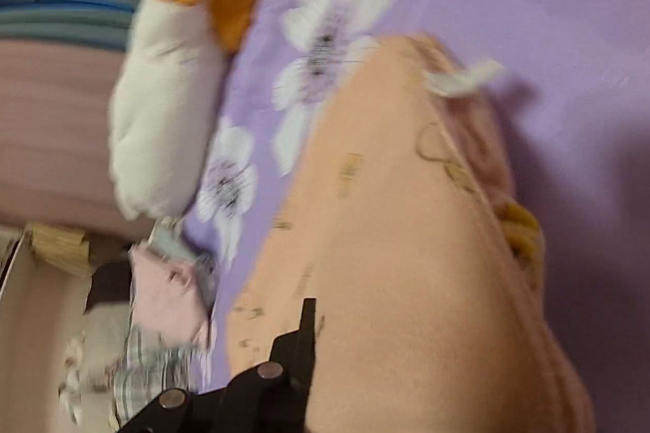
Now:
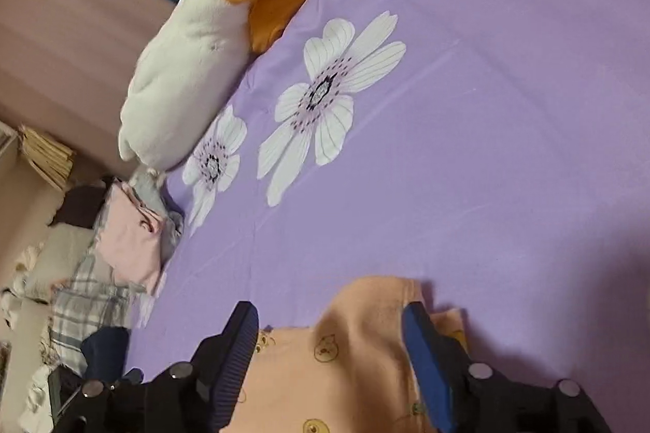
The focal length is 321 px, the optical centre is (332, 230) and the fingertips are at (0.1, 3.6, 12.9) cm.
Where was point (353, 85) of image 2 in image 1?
[362, 24]
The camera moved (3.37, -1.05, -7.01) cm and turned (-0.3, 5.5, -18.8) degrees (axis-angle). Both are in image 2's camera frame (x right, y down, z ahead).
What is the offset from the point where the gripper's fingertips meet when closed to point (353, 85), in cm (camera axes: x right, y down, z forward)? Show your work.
Match in image 1: (362, 24)
Lens distortion: too large to triangulate
Estimated depth ≈ 28.5 cm
Right of the camera ≈ 2.0 cm
Down from the camera ≈ -13.9 cm
From the fingertips = (right, down, depth) - fingertips = (2.0, -13.9, 28.5) - (0.1, 3.6, 12.9) = (1.9, -17.5, 15.6) cm
Between the fingers? no
